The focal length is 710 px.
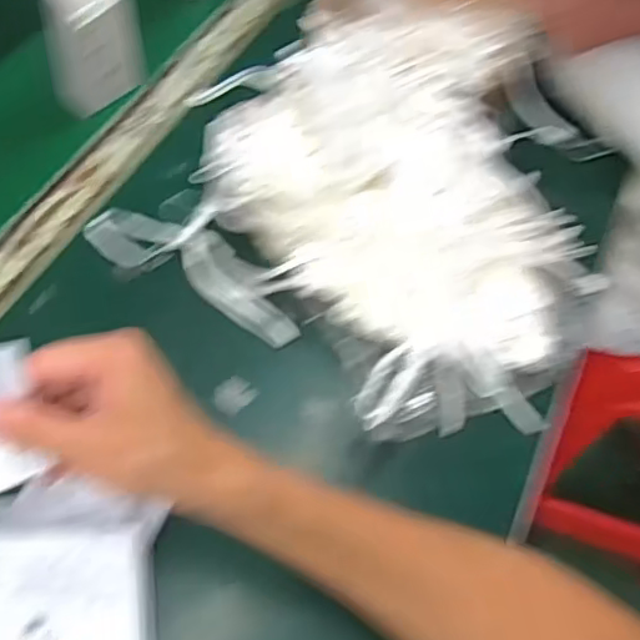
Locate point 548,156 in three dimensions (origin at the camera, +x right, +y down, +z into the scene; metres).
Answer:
(0.213, -0.155, 0.678)

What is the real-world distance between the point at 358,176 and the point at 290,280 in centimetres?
9.3

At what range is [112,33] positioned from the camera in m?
0.61

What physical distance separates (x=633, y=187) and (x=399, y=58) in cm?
23.8

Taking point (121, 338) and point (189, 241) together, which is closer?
point (121, 338)

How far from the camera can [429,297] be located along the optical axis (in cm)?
54.1

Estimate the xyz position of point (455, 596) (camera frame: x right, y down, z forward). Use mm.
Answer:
(72, 149, 413)

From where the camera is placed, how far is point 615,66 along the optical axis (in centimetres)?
59.1

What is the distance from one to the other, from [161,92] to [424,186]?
28.9 cm

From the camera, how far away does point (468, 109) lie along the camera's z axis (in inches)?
23.17

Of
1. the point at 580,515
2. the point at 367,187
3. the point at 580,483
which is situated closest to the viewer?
the point at 367,187

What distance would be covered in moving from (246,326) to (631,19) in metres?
0.38

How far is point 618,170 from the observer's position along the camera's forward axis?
2.156 ft

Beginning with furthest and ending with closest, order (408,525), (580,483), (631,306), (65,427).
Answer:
(580,483) → (631,306) → (408,525) → (65,427)

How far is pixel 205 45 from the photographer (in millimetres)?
694

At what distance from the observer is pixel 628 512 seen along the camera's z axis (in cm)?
134.9

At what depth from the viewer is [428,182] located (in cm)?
52.7

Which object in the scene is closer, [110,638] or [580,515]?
[110,638]

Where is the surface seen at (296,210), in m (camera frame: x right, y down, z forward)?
(-0.019, -0.086, 0.547)

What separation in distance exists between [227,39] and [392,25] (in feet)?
0.55

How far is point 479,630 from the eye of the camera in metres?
0.41

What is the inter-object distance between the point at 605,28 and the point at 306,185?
273 millimetres
